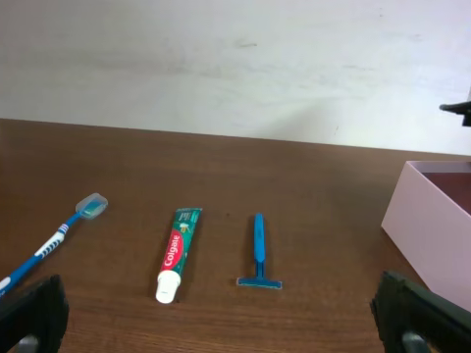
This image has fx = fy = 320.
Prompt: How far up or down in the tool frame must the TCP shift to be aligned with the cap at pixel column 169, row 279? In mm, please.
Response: Down 136 mm

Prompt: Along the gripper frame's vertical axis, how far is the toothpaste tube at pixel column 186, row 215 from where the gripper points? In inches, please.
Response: Down 5.3 in

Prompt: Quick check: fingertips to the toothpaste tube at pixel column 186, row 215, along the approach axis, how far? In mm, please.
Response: 250 mm

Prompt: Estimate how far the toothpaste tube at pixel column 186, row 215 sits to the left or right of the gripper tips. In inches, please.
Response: Left 1.7 in

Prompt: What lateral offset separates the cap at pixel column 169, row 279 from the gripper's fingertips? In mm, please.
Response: Left 49 mm

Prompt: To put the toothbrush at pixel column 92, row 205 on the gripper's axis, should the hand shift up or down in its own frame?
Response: Down

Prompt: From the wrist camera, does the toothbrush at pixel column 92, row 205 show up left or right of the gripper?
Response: Left

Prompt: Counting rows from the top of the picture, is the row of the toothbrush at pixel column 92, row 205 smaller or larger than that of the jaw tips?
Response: Smaller

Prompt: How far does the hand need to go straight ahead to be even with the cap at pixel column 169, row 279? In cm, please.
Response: 14.5 cm

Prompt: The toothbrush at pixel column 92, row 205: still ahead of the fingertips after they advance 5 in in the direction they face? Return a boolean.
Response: True

